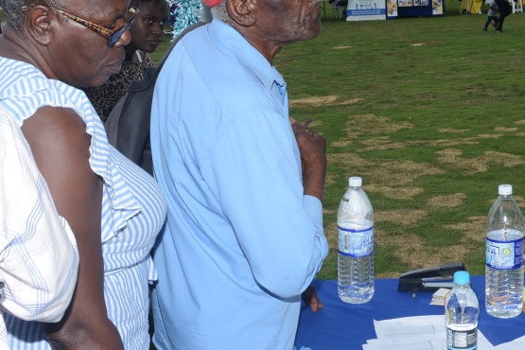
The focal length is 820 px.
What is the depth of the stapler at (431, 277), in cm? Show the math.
Endpoints: (398, 283), (465, 269)
Real span ≈ 24.0 cm
Span in pixels = sqrt((465 - 398)^2 + (283 - 269)^2) = 68 px
Distance = focal length * real span / span in pixels = 820 * 24.0 / 68 = 289.4 cm
